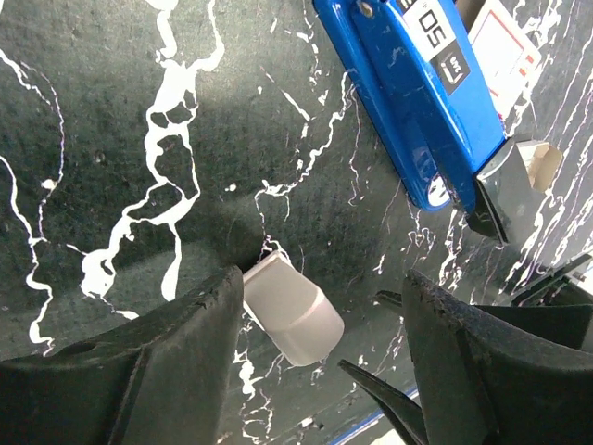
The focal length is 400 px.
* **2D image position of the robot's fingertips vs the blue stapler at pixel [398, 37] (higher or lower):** Lower
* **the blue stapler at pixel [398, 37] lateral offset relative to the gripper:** Right 1.0 inches
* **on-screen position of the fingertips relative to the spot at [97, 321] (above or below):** Above
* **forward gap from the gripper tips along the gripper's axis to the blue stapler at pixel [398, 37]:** 1.9 inches
